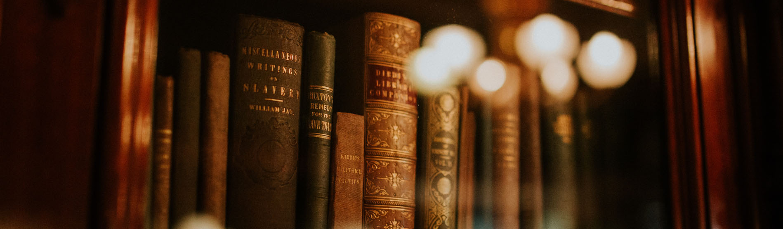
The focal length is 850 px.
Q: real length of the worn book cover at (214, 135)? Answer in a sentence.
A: The estimated length of the worn book cover at (214, 135) is 17.5 centimeters.
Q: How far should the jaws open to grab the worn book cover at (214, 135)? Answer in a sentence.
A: Width-wise, the worn book cover at (214, 135) comes in at 2.9 centimeters.
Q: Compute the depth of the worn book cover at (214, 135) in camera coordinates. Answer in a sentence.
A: From the lens, the worn book cover at (214, 135) is about 90.8 centimeters away.
